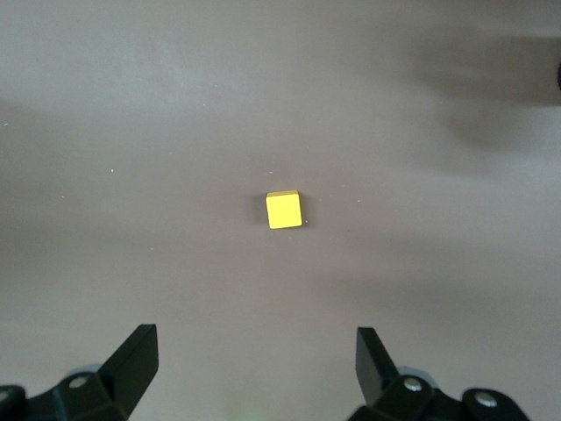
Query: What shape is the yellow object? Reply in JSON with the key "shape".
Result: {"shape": "cube"}
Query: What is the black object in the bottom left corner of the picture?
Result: It is one of the gripper's fingers.
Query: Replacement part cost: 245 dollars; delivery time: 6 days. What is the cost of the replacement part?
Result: The replacement part costs 245 dollars.
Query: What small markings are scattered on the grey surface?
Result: Tiny white specks
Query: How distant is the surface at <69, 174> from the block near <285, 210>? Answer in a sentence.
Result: I'd say 371 mm.
